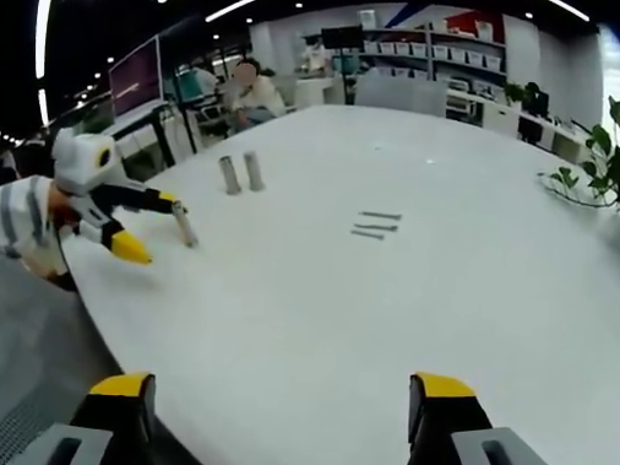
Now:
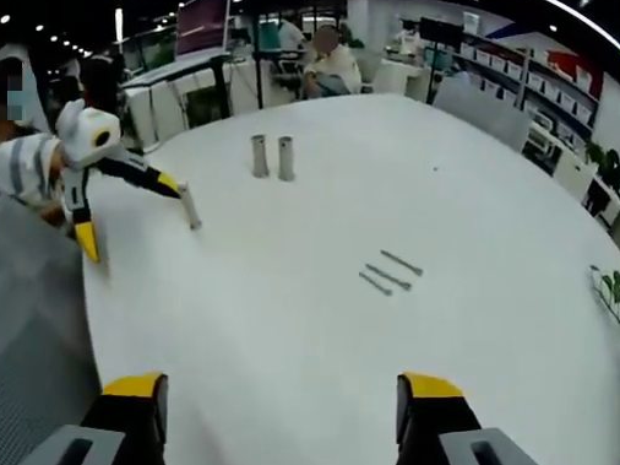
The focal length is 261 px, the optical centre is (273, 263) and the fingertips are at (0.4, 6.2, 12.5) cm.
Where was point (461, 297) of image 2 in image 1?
[439, 224]
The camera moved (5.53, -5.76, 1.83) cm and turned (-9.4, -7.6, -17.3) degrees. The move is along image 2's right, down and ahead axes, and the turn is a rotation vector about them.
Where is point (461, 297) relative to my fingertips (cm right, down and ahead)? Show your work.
Match in image 1: (439, 224)
Lens distortion: too large to triangulate
Depth by eye ≈ 22.3 cm
Right of the camera ≈ 19.9 cm
Down from the camera ≈ 3.6 cm
From the fingertips = (right, down, depth) − fingertips = (19.9, 3.6, 22.3) − (0.4, 6.2, 12.5) = (19.5, -2.6, 9.8) cm
If I closed now, would that point be between the fingertips? no
